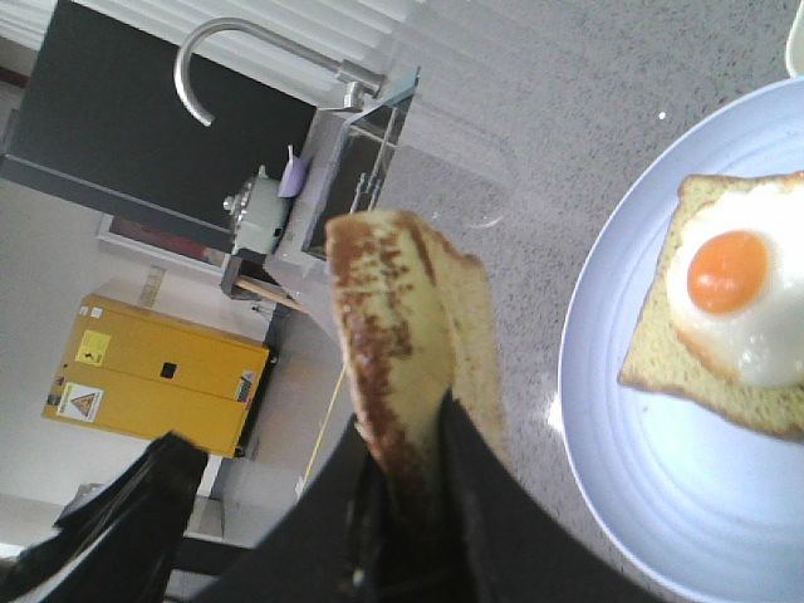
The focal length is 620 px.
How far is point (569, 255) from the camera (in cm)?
44.3
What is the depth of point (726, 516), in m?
0.268
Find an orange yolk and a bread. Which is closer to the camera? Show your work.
Orange yolk: at (726, 273), depth ≈ 26.4 cm
Bread: at (660, 364), depth ≈ 29.9 cm
Comparison: 26.4 < 29.9
Answer: orange yolk
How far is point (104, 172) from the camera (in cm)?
195.4
